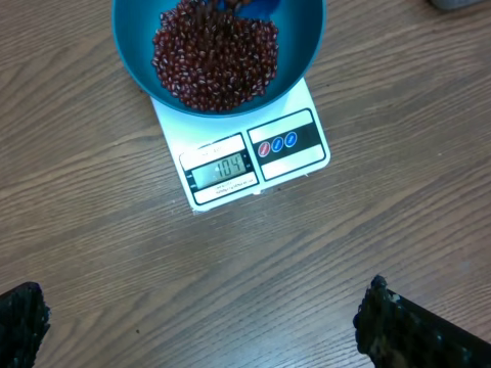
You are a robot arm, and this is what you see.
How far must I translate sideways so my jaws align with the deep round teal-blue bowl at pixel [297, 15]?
It's 79 millimetres to the right.
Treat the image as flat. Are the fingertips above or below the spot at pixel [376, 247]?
The fingertips appear below the spot at pixel [376, 247] in the image.
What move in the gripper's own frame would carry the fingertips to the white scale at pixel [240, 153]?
It's 32 millimetres to the right, 48 millimetres down and 245 millimetres forward.
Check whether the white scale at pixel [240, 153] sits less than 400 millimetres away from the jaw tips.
yes
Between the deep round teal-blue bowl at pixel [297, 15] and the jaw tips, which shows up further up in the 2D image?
In the 2D image, the deep round teal-blue bowl at pixel [297, 15] appears further up.
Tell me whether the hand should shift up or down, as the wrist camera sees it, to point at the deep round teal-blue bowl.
Up, in the image.
